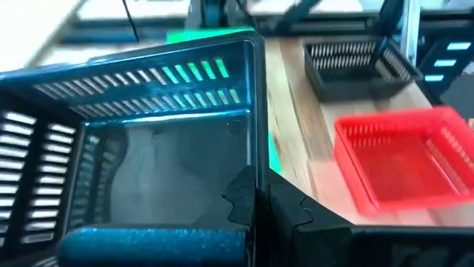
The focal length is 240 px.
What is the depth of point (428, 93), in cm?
39.5
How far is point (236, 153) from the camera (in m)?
0.175
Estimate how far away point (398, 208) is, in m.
0.233
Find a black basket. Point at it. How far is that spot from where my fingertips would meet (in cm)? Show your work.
Where the fingertips would meet: at (260, 177), depth ≈ 11.0 cm
Black basket: at (359, 70), depth ≈ 44.9 cm
Ahead = object depth − fingertip depth = 44.9 − 11.0 = 33.9 cm
Right of the fingertips ≈ 21.7 cm
Down from the fingertips ≈ -14.3 cm
Total distance = √(ahead² + right² + down²) = √(33.9² + 21.7² + (-14.3)²) = 42.7 cm
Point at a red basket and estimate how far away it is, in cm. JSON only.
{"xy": [404, 151], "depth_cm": 32.3}
